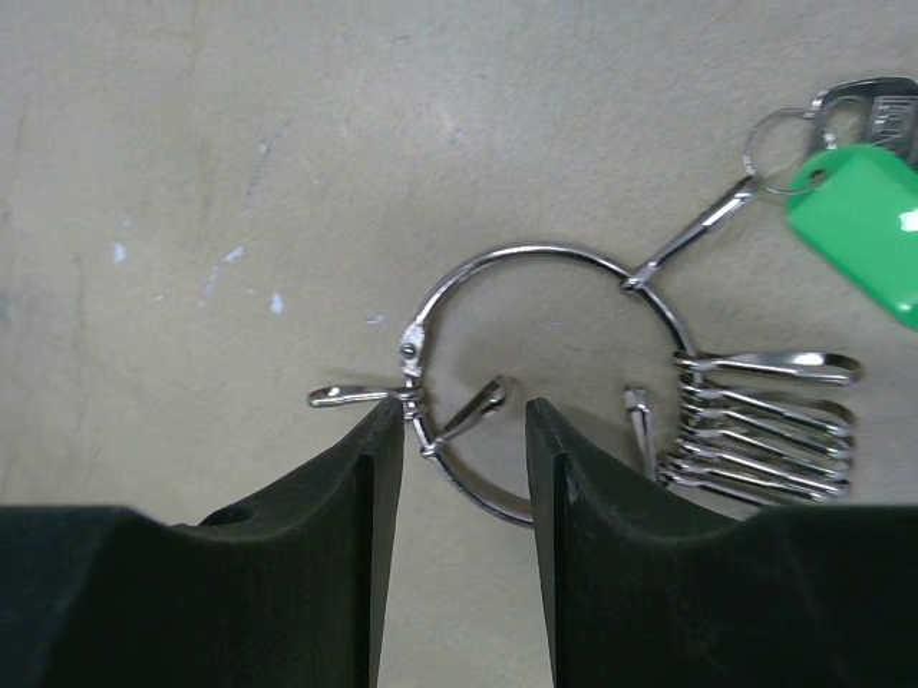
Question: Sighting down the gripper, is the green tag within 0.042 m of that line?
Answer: nope

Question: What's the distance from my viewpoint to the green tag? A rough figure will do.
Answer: Somewhere near 0.12 m.

